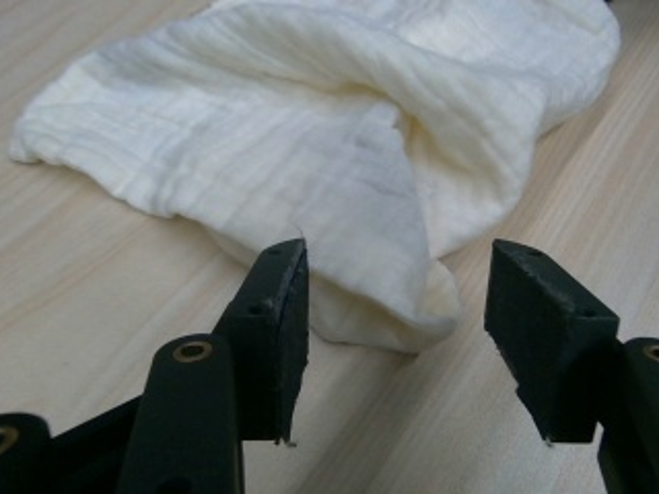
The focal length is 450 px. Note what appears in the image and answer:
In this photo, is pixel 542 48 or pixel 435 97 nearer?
pixel 435 97

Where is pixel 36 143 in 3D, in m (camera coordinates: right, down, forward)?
(-0.111, -0.039, 0.175)

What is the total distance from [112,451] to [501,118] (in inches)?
4.54

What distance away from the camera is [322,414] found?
12.9 cm

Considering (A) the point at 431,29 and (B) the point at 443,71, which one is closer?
(B) the point at 443,71

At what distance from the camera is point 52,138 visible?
0.576ft

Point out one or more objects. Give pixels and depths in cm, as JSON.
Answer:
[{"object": "cloth", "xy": [336, 145], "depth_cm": 13.5}]

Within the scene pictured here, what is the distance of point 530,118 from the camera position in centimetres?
12.3

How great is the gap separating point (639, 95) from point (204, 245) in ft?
0.609

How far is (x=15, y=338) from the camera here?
145 millimetres

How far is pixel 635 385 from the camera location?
5.8 centimetres

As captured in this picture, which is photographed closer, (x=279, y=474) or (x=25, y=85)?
(x=279, y=474)

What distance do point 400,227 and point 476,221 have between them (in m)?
0.033

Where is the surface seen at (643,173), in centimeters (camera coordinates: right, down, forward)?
(11.9, -2.8, 16.0)

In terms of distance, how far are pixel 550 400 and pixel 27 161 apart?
19.4 cm

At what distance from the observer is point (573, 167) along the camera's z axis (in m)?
0.163

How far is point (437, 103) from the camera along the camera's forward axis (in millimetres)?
124

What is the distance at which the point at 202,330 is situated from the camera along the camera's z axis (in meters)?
0.143
